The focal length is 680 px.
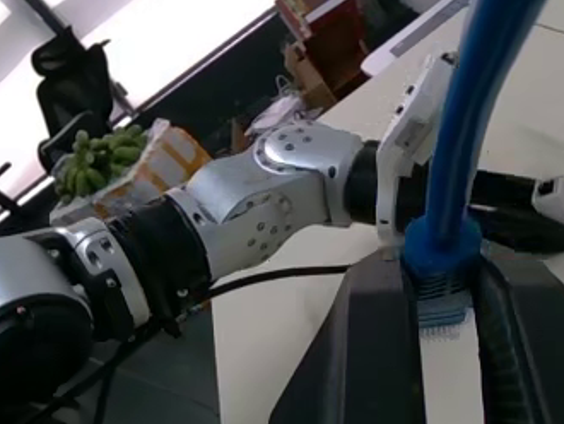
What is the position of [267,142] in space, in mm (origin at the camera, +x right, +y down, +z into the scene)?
(-8, -42, 413)

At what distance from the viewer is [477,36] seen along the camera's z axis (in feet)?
0.196

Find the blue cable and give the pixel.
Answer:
(517, 0)

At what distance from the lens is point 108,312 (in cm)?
35.3

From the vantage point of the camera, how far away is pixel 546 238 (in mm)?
362

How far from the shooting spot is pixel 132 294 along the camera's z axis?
14.04 inches

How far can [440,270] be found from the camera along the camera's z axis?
90mm

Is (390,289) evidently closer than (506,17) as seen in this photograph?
No

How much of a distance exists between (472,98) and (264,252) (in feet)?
1.115

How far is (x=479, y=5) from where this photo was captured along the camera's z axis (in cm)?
5.8

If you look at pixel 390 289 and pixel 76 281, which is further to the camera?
pixel 76 281

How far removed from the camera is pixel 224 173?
1.303 feet

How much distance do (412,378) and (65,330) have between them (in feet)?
0.951

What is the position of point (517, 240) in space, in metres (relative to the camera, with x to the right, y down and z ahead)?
(0.133, 0.016, 0.369)

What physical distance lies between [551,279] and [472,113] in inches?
0.97

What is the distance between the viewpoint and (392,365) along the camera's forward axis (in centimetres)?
6.7

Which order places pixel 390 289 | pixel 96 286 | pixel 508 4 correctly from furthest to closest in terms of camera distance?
pixel 96 286 > pixel 390 289 > pixel 508 4

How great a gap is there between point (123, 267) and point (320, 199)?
11.8 centimetres
